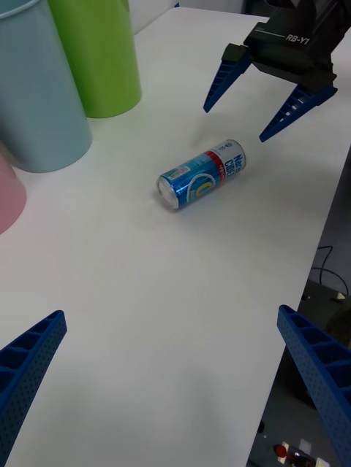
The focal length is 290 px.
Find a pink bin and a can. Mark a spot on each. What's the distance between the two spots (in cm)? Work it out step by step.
Pink bin: at (12, 195), depth ≈ 41.1 cm
Can: at (184, 184), depth ≈ 39.2 cm
Offset in the image plane ≈ 24.7 cm
Depth offset = 41.1 − 39.2 = 1.9 cm
Distance = √(offset in the image plane² + depth offset²) = √(24.7² + 1.9²) = 24.8 cm
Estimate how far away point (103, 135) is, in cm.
53.5
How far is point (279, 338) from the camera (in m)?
0.312
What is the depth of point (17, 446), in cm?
27.8
